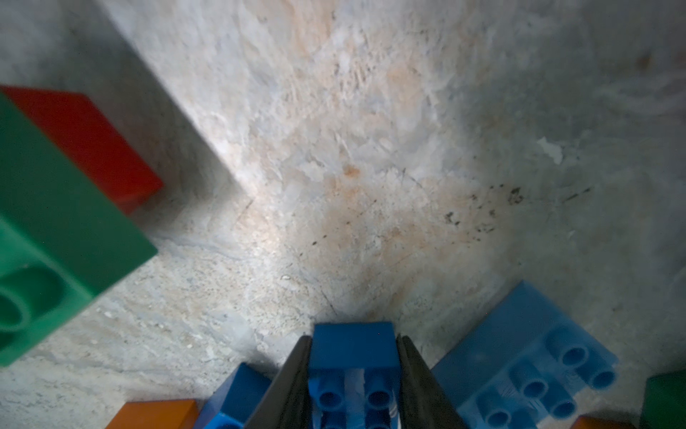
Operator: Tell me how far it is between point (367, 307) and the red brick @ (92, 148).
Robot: 10.0 cm
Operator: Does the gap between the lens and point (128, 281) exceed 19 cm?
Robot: no
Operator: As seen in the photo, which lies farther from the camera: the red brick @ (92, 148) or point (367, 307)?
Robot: point (367, 307)
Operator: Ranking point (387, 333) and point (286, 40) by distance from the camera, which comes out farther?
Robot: point (387, 333)
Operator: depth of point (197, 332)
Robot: 9.9 cm
